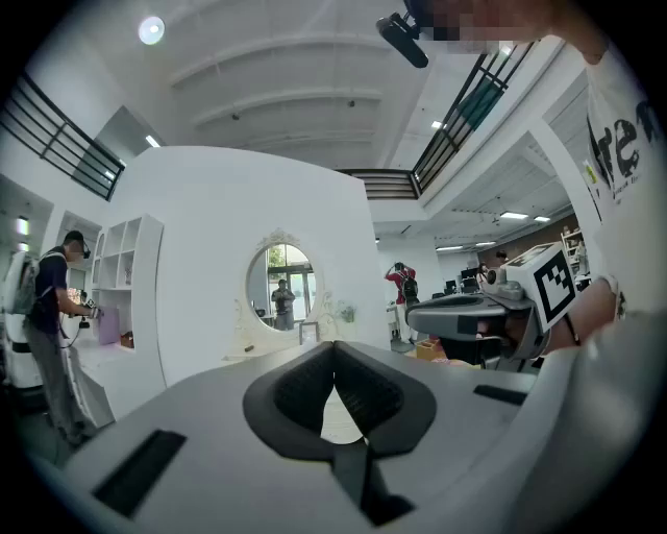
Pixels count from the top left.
From where the picture was taken, point (204, 280) is about 105.6 cm away.
Point (379, 276) appears at a camera distance of 114.7 cm.
The estimated depth of point (189, 256) from the camera is 107.8 cm.
The depth of point (421, 200) is 321.1 cm.
The photo places point (304, 359) at a depth of 8.0 cm.
Measured from the camera, point (268, 307) is 104.6 cm away.
From the look of it, point (320, 276) is 107.5 cm from the camera.
